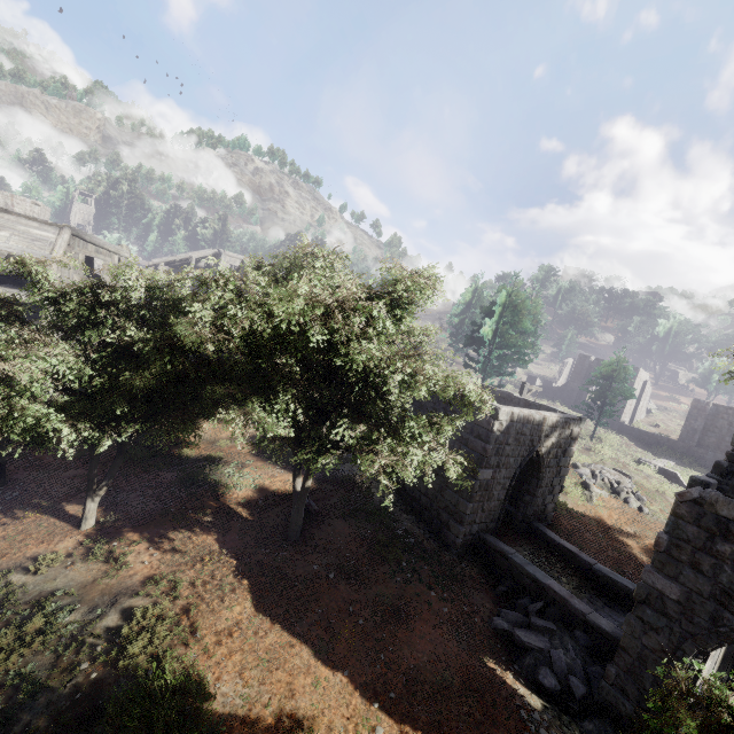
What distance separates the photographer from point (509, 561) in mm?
11875

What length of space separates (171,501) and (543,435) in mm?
13109

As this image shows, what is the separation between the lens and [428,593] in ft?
33.3

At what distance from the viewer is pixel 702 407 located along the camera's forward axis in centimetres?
3391

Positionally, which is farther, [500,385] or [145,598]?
[500,385]

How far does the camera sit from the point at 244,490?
42.9 ft

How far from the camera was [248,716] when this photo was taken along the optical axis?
21.0 ft

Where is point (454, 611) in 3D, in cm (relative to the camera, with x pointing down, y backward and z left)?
(660, -989, -236)

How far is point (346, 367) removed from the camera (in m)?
7.96

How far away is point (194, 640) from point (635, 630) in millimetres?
9538

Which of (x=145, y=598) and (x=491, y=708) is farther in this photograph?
(x=145, y=598)

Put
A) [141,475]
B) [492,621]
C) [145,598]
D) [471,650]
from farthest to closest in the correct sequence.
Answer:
[141,475] → [492,621] → [471,650] → [145,598]

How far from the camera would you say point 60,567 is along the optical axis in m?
9.23

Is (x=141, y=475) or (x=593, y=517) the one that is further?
(x=593, y=517)

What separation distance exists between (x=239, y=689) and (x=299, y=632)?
1.56 metres

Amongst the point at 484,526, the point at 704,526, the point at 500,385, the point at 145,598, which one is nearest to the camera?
the point at 704,526

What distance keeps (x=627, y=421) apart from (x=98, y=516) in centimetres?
4841

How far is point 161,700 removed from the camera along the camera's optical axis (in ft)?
19.8

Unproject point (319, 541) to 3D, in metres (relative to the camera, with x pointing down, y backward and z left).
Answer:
(5.17, -10.84, 1.41)

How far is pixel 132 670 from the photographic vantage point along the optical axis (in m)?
6.73

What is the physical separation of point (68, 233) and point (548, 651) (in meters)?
23.0

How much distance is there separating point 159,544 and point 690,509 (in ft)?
42.2

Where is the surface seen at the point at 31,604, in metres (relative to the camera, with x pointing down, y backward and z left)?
(5.30, -8.18, 7.48)
